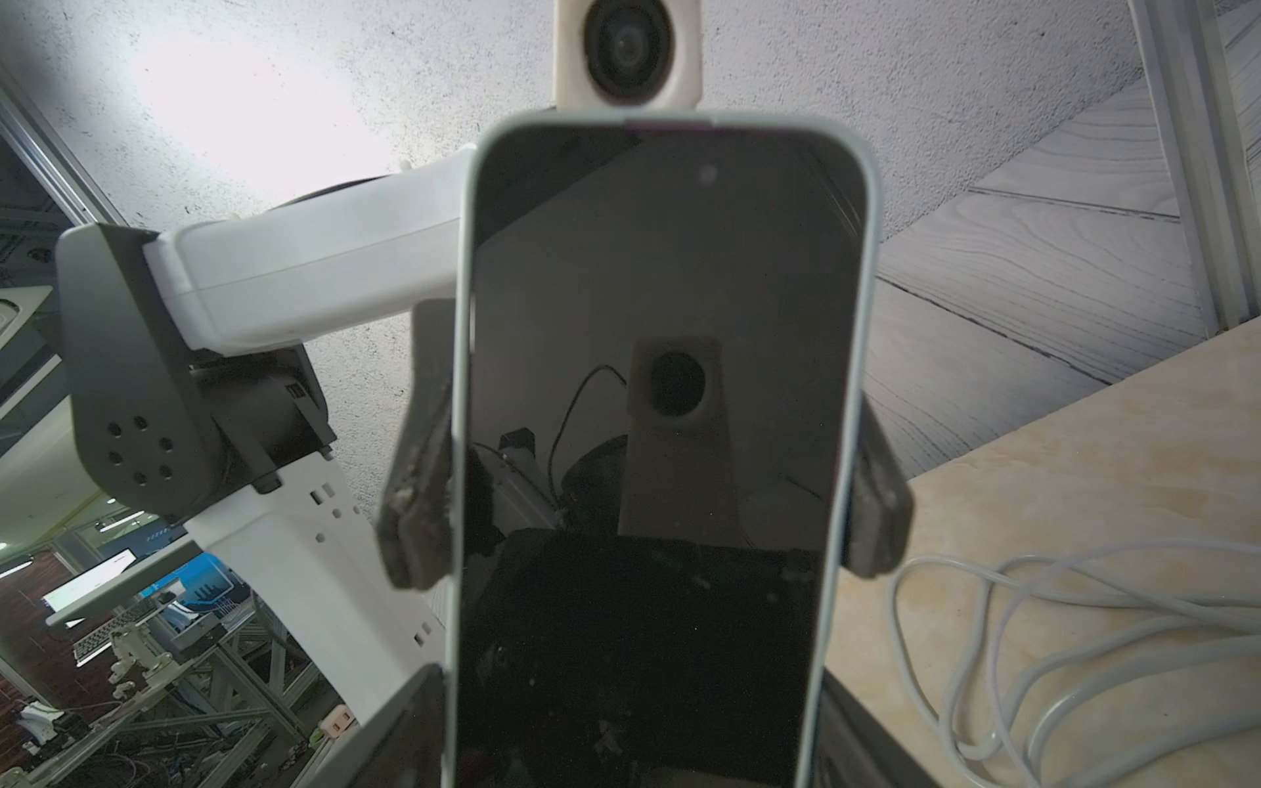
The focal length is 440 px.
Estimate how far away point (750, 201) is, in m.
0.067
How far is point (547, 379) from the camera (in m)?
0.072
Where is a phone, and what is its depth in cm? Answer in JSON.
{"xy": [667, 255], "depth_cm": 6.9}
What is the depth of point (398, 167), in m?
0.494
